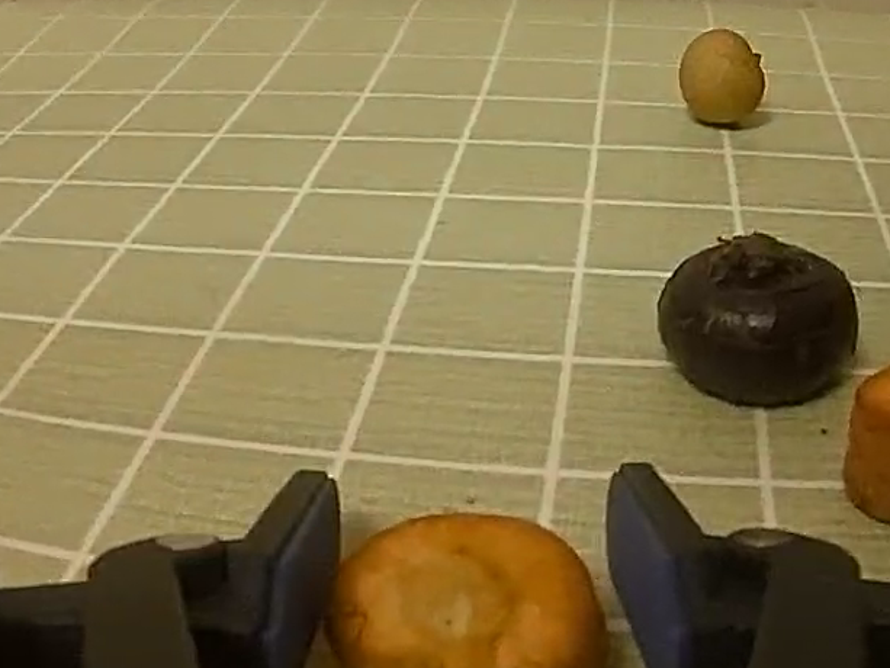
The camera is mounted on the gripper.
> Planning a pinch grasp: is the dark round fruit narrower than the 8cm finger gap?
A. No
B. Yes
B. Yes
